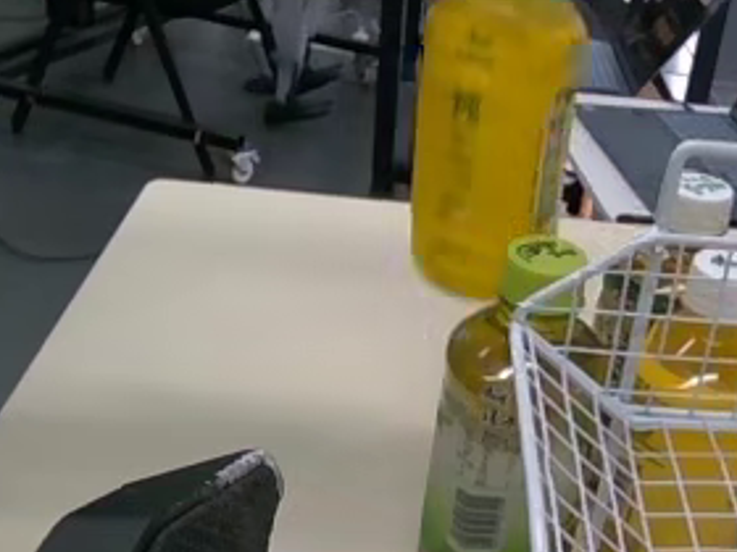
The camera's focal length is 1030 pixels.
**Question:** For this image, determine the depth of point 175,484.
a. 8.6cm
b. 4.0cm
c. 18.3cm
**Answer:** a. 8.6cm

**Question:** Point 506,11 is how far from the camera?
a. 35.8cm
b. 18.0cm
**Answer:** a. 35.8cm

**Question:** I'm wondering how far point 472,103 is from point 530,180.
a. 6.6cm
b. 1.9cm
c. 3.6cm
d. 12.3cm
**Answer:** c. 3.6cm

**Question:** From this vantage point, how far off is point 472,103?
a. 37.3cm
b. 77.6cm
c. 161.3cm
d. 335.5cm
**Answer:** a. 37.3cm

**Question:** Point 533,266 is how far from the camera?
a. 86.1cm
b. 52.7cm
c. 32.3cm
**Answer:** c. 32.3cm

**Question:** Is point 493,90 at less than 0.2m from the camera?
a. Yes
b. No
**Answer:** b. No

